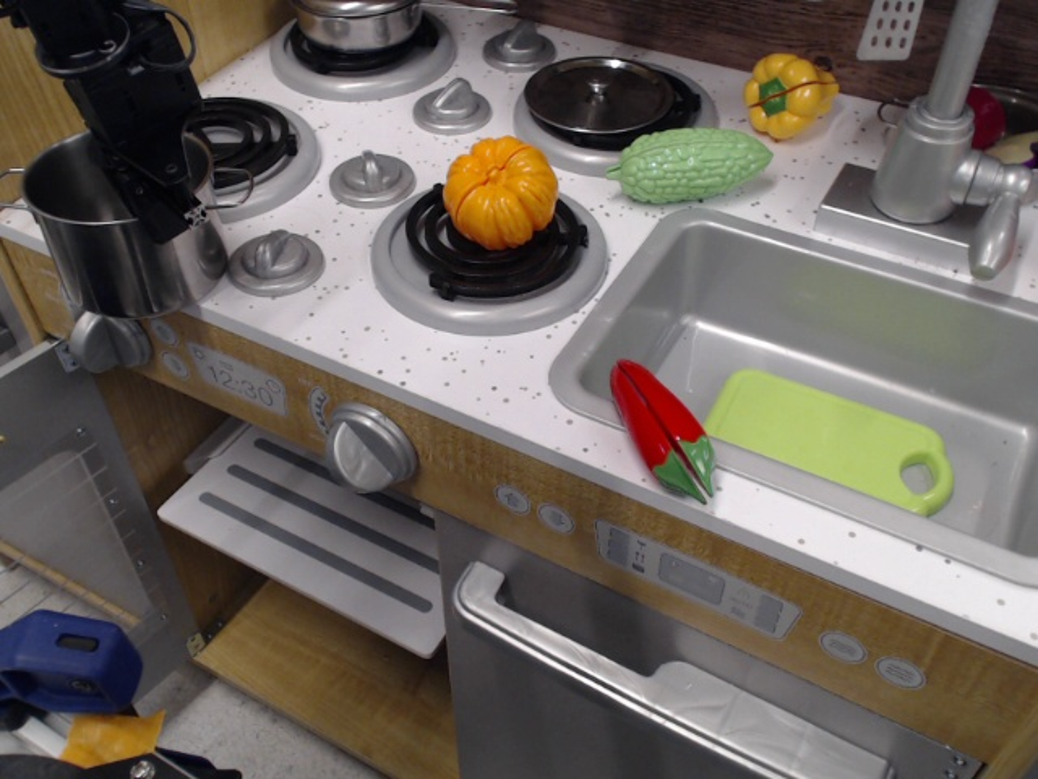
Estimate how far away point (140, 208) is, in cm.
46.5
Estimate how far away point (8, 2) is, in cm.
39.2
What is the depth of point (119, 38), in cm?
41.7
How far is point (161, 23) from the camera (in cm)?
42.6
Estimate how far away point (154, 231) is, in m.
0.481
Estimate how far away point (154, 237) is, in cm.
48.7
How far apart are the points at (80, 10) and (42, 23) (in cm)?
1.6
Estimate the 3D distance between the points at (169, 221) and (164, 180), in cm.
6.2
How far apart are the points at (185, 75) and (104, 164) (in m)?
0.065
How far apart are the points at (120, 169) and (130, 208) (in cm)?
2.4
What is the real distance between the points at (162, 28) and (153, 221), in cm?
9.1
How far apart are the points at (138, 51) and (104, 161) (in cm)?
7.0
